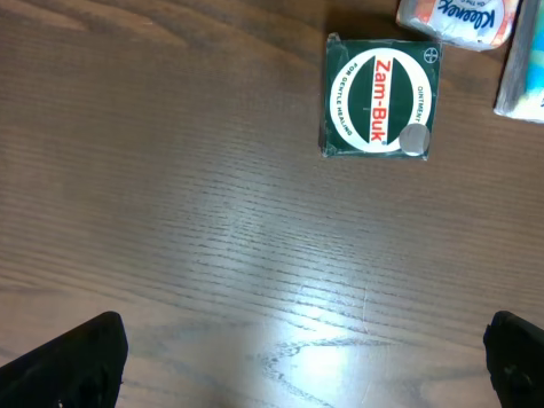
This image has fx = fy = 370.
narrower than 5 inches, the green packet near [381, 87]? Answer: yes
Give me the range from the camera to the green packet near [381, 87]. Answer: 20.0 centimeters
